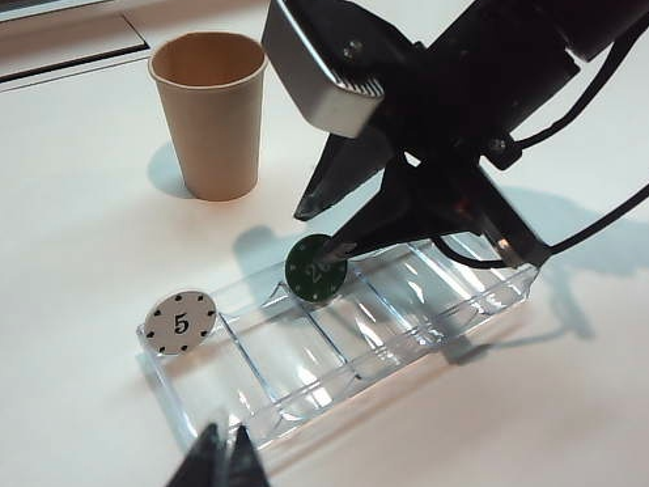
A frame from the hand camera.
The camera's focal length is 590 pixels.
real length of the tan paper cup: 0.110 meters
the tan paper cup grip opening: 0.058 meters
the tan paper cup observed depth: 0.405 meters
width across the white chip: 0.038 meters
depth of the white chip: 0.298 meters
